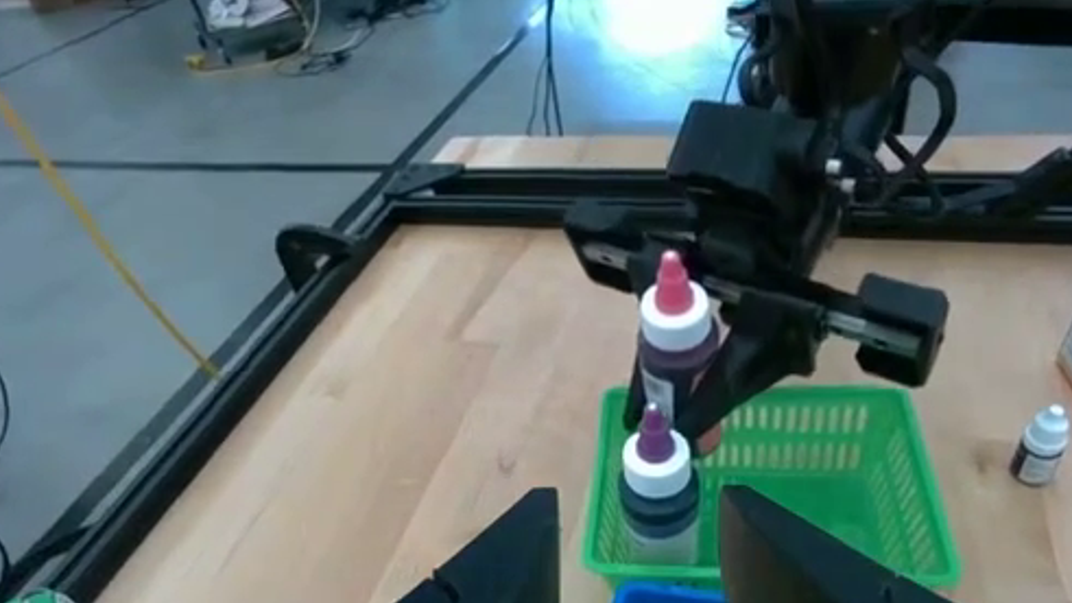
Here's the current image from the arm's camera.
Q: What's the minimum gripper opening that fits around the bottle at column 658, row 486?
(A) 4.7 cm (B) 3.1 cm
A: B
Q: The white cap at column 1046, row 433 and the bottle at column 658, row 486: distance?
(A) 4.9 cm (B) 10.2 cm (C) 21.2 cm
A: C
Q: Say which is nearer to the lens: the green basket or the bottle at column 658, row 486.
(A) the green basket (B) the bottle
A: B
